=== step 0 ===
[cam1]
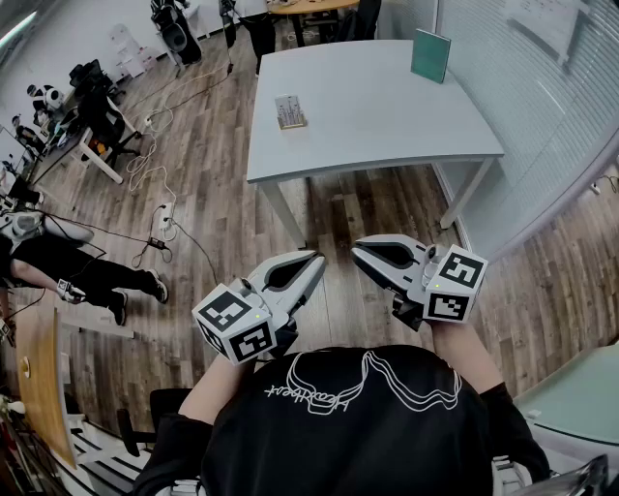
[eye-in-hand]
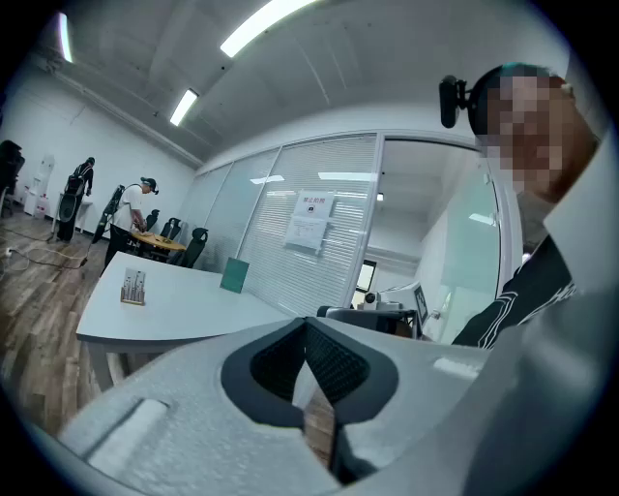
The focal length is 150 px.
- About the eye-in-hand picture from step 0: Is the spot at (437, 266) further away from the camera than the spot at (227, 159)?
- No.
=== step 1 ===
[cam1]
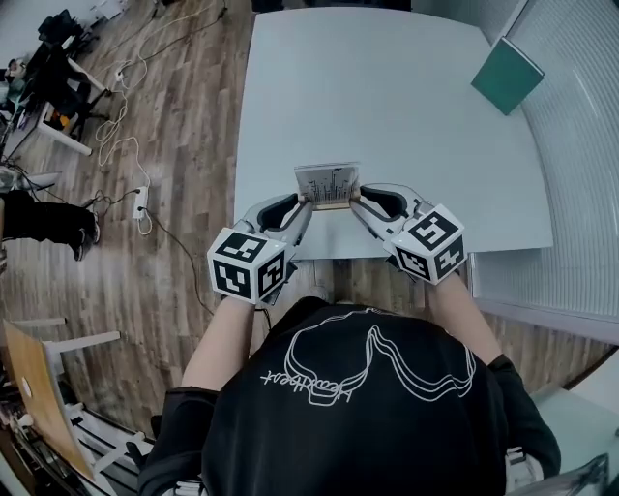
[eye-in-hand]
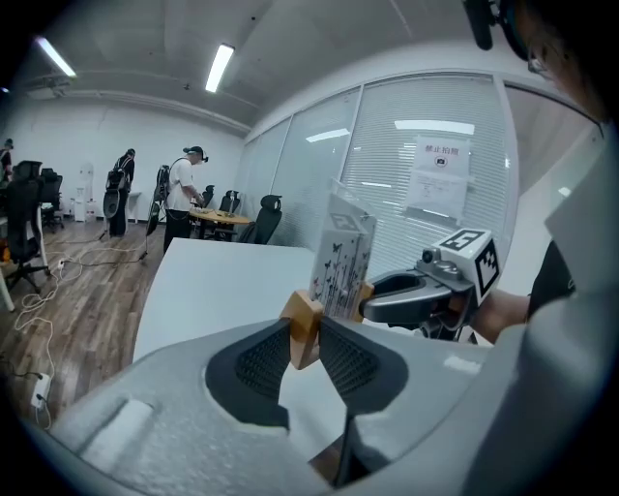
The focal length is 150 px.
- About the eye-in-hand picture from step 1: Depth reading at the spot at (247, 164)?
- 2.77 m.
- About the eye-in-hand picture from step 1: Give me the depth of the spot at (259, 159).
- 2.36 m.
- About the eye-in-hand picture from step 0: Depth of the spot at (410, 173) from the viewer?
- 2.57 m.
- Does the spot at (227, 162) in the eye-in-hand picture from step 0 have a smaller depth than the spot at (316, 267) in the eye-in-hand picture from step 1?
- No.
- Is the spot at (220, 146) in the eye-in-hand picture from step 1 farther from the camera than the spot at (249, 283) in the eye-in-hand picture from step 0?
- Yes.
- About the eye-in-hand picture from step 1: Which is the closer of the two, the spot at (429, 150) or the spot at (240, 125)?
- The spot at (429, 150).
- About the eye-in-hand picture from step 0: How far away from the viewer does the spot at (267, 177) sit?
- 1.58 m.
